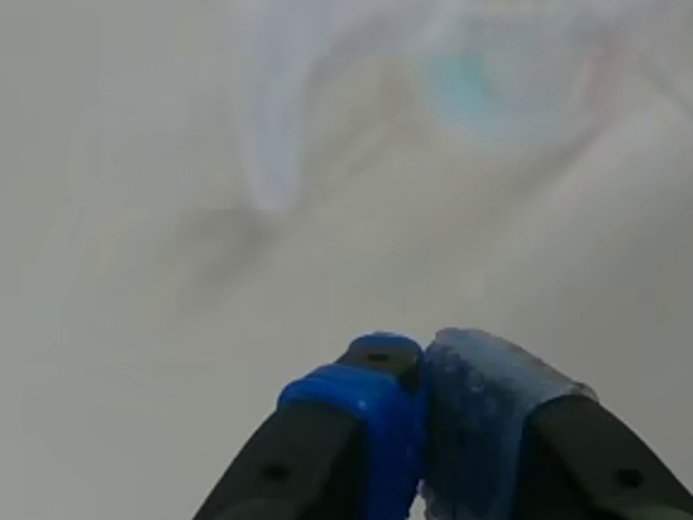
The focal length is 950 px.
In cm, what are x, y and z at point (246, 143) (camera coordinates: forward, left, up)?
(30.8, 3.2, 3.7)

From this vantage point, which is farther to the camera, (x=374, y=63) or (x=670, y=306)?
(x=374, y=63)

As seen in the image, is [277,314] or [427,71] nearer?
[277,314]

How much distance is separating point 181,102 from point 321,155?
0.052 m

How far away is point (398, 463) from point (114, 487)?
0.549 ft

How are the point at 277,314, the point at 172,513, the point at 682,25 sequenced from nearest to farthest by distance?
the point at 172,513, the point at 277,314, the point at 682,25

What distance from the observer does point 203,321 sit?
0.932 feet

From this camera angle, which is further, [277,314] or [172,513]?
[277,314]

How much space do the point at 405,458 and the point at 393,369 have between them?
1.2 cm

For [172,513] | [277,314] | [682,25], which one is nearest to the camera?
[172,513]

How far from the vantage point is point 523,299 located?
10.90 inches

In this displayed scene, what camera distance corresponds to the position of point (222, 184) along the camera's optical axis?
303 mm

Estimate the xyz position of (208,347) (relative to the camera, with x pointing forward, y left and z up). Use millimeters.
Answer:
(280, 41, -26)

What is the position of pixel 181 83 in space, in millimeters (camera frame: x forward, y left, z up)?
(320, 55, 58)

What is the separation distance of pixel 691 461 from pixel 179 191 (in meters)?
0.172

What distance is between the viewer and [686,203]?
0.284 metres

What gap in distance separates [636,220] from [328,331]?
97 mm

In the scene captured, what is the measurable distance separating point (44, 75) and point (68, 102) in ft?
0.049

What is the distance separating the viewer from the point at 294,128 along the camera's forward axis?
308 mm

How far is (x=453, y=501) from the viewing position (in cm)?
12.1

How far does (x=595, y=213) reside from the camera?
0.939 ft

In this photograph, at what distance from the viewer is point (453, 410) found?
0.394 feet

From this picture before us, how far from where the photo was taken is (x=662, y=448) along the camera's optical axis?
25.5 centimetres
